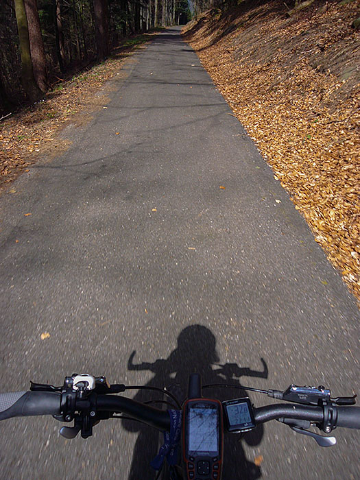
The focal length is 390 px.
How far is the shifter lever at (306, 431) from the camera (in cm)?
60.5
